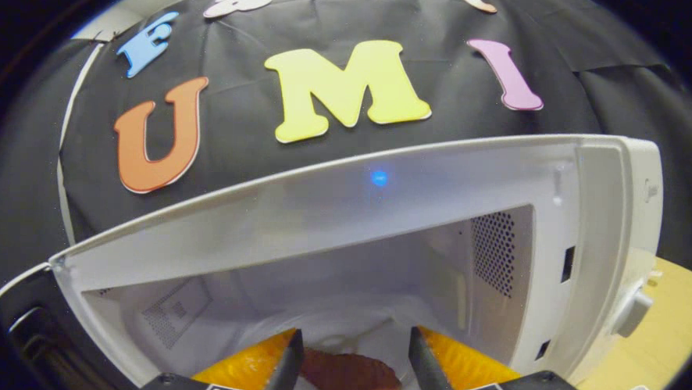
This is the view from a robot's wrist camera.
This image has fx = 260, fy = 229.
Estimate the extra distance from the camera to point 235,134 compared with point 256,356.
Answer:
About 0.430 m
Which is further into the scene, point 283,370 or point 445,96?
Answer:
Point 445,96
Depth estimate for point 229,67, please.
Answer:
About 0.525 m
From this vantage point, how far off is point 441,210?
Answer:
About 0.078 m
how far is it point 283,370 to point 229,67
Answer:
About 0.712 m
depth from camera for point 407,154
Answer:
About 0.076 m
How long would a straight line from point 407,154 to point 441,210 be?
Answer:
About 0.024 m
